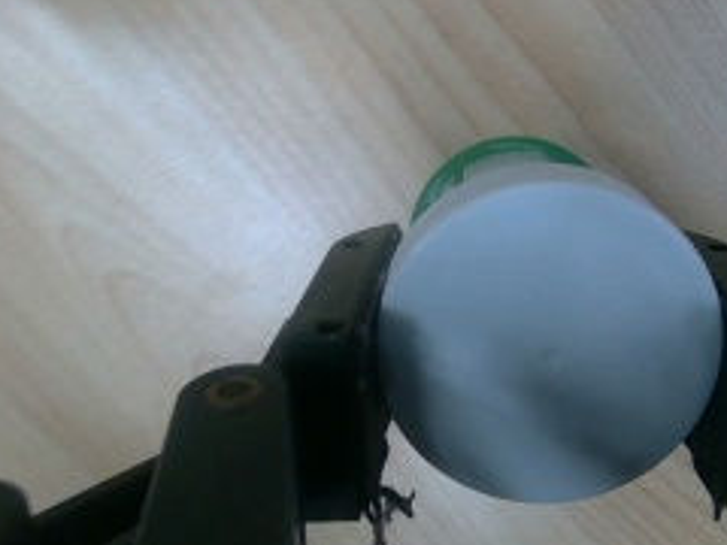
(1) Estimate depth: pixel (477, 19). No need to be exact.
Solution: 146 mm
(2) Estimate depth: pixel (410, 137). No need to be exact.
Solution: 155 mm
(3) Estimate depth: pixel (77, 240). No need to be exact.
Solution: 172 mm
